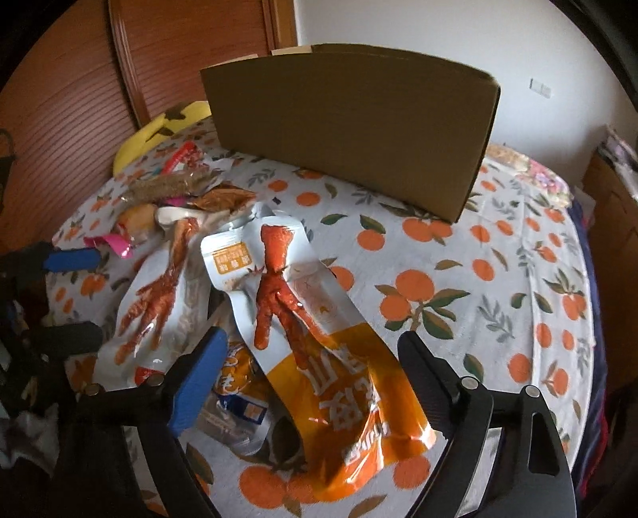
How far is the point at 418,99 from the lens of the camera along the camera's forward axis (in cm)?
12.6

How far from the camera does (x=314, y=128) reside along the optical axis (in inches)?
7.67

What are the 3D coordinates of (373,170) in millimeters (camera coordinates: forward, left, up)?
(196, -52, 80)

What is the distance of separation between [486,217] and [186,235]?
26.2 cm

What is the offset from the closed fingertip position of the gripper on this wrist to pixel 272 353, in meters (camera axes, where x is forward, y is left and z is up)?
(-0.017, 0.021, -0.007)

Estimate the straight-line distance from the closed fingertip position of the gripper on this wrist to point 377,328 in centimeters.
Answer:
3.7

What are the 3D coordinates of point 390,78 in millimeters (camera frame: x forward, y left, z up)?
(124, -52, 124)

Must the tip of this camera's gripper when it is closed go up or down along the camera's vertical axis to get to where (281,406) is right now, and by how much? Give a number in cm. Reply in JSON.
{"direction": "down", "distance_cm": 3.2}

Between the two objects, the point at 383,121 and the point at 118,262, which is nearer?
the point at 383,121

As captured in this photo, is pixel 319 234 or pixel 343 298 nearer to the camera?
pixel 343 298

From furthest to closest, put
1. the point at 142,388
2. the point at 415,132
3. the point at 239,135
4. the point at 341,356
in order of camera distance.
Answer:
1. the point at 239,135
2. the point at 415,132
3. the point at 341,356
4. the point at 142,388

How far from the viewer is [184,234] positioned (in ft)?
0.553

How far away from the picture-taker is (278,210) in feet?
0.671

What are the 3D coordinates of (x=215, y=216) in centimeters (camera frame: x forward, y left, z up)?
(19.6, 8.3, 4.1)

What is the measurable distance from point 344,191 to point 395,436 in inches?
7.63

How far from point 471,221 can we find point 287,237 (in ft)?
0.535

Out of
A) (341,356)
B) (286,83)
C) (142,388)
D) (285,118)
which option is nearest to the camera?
(142,388)

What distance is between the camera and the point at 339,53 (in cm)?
12.6

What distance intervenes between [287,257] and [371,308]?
60 millimetres

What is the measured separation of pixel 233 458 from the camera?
93 mm

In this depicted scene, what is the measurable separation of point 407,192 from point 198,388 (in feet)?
0.652

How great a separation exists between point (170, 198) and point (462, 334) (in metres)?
0.266

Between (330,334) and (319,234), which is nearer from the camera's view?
(330,334)

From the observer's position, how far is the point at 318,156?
0.718 feet

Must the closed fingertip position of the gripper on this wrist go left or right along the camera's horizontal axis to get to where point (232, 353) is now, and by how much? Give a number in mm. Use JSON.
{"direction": "left", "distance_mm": 42}

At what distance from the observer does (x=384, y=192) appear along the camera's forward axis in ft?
0.677

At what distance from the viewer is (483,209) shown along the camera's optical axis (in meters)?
0.195
